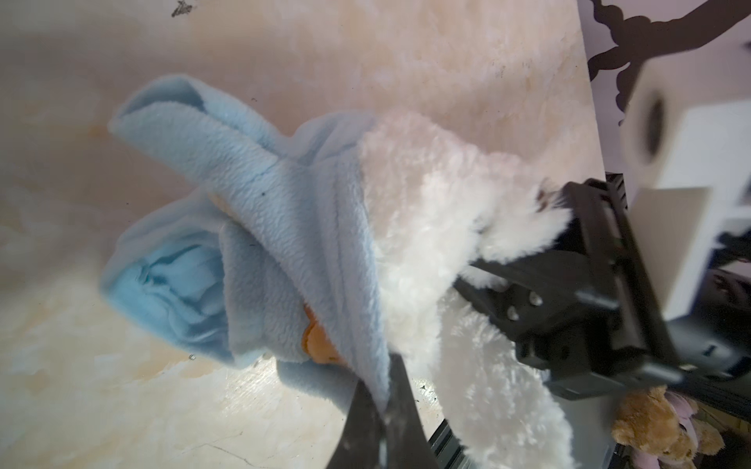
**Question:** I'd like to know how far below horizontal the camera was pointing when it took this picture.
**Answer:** 58 degrees

